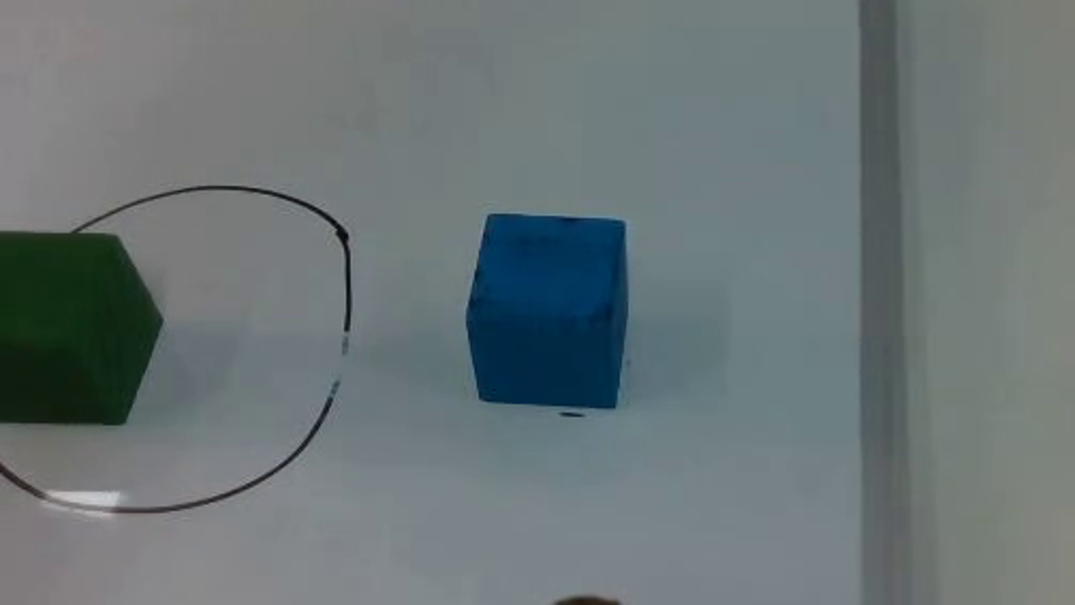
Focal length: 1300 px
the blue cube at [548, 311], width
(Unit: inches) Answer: 2.1 inches
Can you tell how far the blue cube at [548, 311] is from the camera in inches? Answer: 17.0 inches
